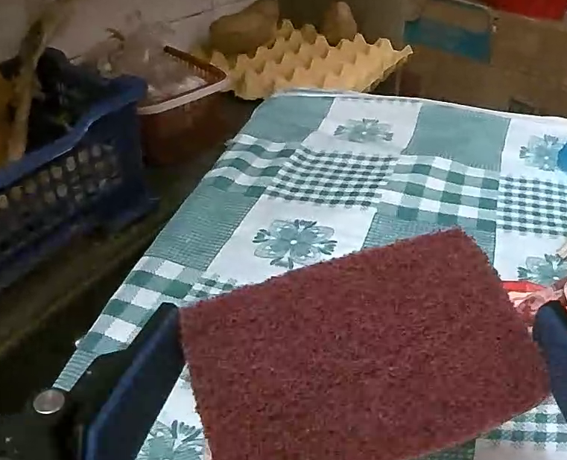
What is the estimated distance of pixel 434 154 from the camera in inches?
13.55

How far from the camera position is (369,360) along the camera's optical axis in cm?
10.3

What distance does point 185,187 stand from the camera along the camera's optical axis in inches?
18.45

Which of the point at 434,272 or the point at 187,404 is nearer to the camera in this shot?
the point at 434,272

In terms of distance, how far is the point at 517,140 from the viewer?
0.351m

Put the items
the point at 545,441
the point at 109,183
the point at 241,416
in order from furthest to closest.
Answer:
the point at 109,183 → the point at 545,441 → the point at 241,416

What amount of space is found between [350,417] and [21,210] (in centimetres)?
32.6

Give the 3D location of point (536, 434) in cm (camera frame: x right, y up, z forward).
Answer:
(10.7, -9.4, 16.6)

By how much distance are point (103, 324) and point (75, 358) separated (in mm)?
25

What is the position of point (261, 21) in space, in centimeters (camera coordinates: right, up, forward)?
(-4.4, 32.8, 67.9)

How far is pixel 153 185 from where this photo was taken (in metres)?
0.459

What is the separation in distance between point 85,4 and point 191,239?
422 mm

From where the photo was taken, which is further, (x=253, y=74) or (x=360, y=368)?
(x=253, y=74)

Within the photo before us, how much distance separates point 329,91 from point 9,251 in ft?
1.087

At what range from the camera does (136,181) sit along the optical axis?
1.371 feet

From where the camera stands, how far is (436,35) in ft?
2.267

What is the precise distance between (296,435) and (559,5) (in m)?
0.821

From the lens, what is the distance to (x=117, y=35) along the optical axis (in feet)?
1.564

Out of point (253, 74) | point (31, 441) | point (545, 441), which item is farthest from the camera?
point (253, 74)

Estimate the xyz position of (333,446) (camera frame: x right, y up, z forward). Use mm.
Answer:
(9, -48, 93)

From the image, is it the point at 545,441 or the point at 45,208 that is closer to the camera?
the point at 545,441

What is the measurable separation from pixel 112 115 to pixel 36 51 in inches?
8.24

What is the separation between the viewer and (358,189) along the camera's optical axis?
319 mm
